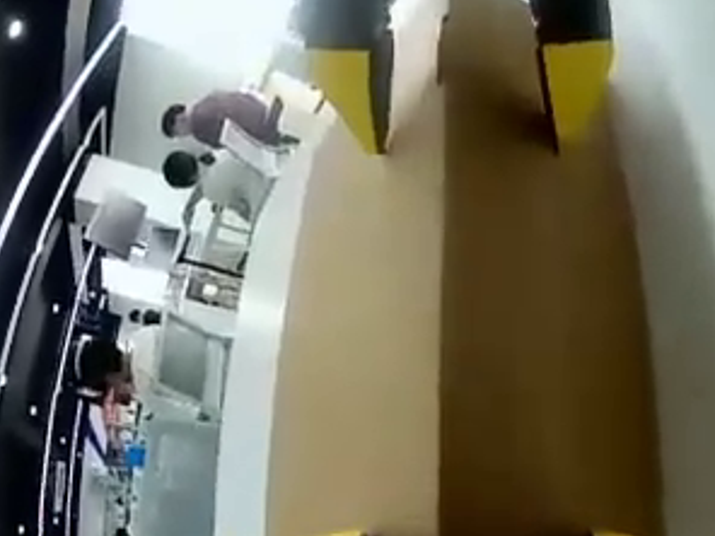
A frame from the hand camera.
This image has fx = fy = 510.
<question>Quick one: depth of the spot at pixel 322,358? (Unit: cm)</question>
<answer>18.1 cm</answer>
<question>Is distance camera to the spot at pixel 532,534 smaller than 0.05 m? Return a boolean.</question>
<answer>False</answer>
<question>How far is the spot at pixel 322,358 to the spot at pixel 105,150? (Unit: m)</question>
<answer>6.825 m</answer>
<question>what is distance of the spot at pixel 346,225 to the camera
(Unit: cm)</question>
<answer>19.7 cm</answer>
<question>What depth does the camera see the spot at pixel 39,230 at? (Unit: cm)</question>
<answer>472.8 cm</answer>
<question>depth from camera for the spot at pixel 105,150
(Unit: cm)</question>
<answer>593.7 cm</answer>
